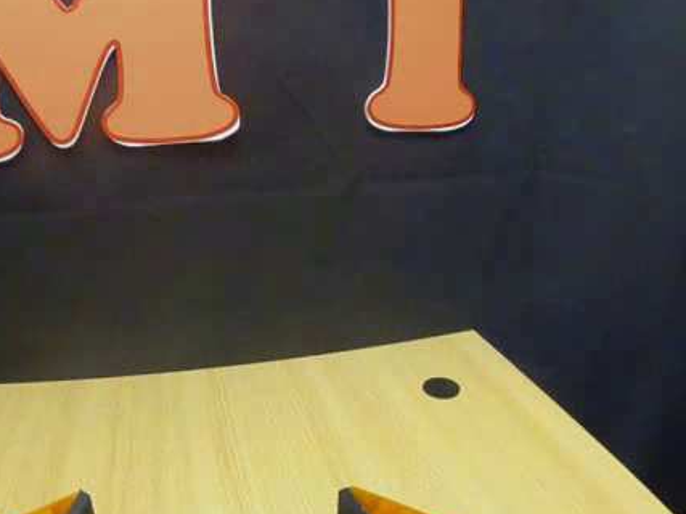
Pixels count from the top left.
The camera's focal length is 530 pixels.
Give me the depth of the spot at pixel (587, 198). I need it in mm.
I'd say 781mm.

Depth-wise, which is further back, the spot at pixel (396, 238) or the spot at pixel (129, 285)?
The spot at pixel (396, 238) is further away.

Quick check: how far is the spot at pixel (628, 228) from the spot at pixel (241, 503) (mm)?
784mm or so.

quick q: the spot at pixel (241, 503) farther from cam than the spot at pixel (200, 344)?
nope

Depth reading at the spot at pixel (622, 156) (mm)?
770mm from the camera.

